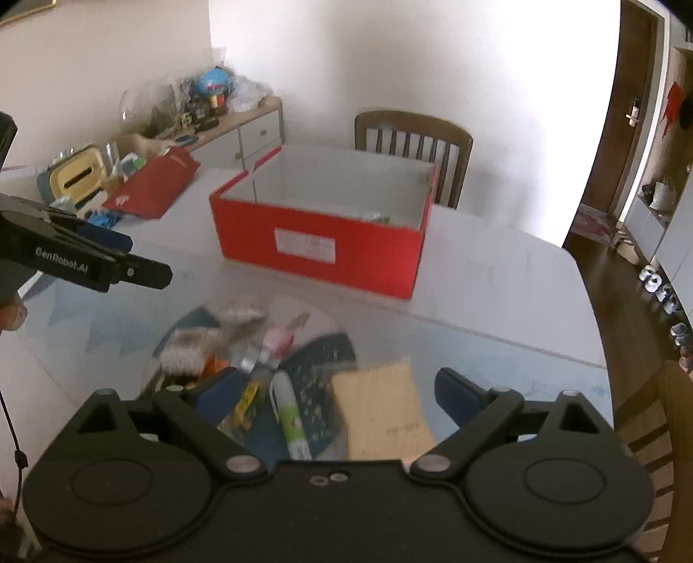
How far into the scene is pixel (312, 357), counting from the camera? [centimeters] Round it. Approx. 34 centimeters
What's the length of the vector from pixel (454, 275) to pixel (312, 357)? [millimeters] Approx. 233 millimeters
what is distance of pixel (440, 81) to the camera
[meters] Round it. Approx. 0.91 meters
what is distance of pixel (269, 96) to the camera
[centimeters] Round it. Approx. 113 centimeters
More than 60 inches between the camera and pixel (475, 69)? No
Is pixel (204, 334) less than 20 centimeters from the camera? No
